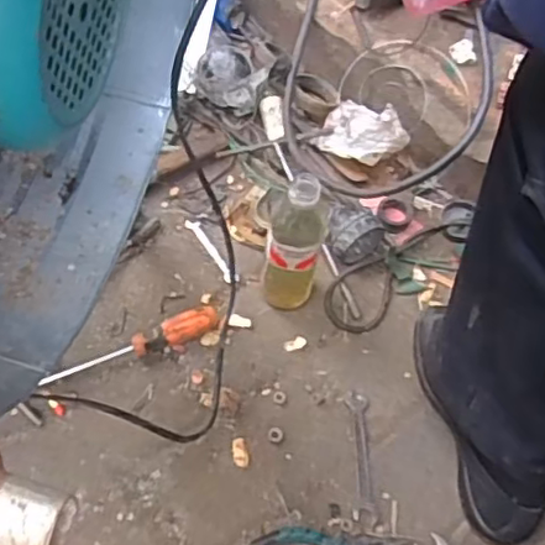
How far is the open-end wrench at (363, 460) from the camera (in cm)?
82.3
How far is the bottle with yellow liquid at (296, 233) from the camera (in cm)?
85.5
